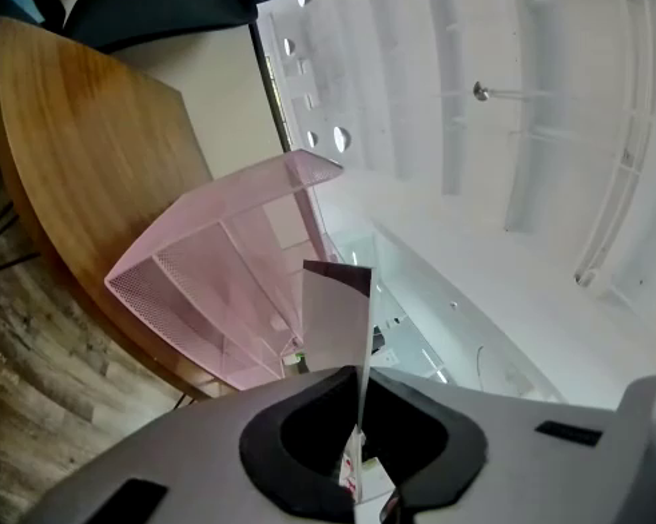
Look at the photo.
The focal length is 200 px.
[request] Next: the spot at (199, 139) or the spot at (420, 345), which is closer to the camera?
[reply] The spot at (199, 139).
[request] What is the depth separation between the spot at (449, 370) and the spot at (345, 243), the farther of the two, in feet?
[reply] 3.8 feet.
[request] Which is farther away in this picture, the spot at (421, 366) or the spot at (209, 104)?
[reply] The spot at (421, 366).
[request] dist the spot at (345, 243) to the spot at (449, 370), in feet?
[reply] 10.1 feet.
[request] Distance from the spot at (209, 104) to the spot at (420, 345), in feet?
[reply] 13.1 feet.
[request] Can you tell how far the spot at (472, 284) is from the camera, in feet?
[reply] 5.5 feet.
